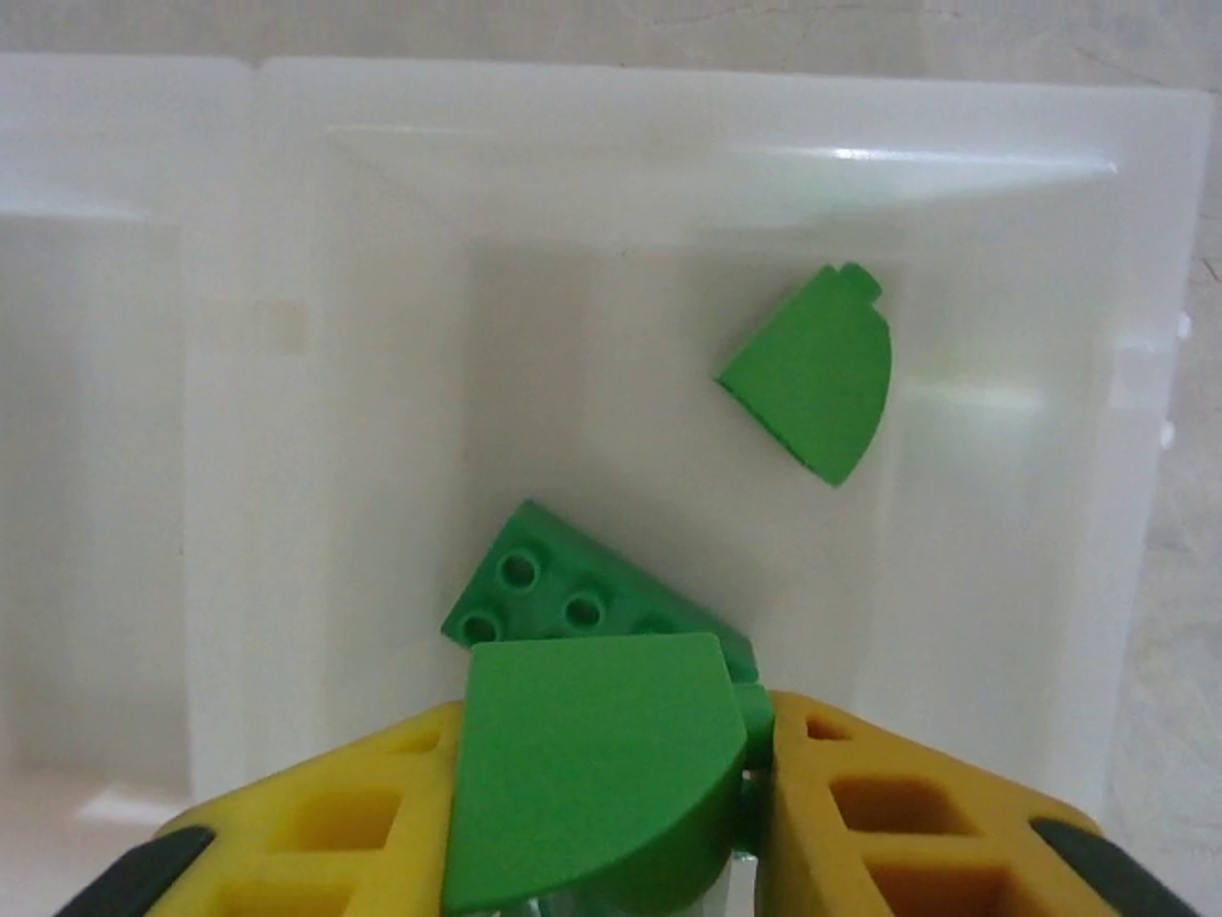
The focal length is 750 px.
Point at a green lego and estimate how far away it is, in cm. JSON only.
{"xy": [812, 373], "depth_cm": 13.9}
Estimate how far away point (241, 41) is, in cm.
17.3
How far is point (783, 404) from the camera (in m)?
0.14
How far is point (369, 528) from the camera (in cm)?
12.0
